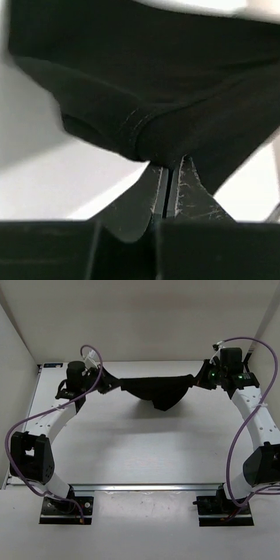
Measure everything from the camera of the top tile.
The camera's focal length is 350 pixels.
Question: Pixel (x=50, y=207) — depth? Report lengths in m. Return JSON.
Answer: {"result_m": 0.372}

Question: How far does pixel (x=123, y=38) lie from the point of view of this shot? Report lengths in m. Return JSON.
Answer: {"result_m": 0.346}

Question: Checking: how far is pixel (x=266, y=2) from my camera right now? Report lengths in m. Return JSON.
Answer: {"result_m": 0.747}

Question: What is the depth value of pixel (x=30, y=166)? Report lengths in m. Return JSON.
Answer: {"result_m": 0.359}

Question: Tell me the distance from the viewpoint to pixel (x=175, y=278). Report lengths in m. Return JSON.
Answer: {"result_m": 0.031}

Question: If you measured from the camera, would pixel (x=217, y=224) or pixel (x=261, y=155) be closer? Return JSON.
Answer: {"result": "pixel (x=217, y=224)"}

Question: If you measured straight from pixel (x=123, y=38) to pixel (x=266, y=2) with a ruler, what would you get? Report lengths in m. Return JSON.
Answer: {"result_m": 0.545}

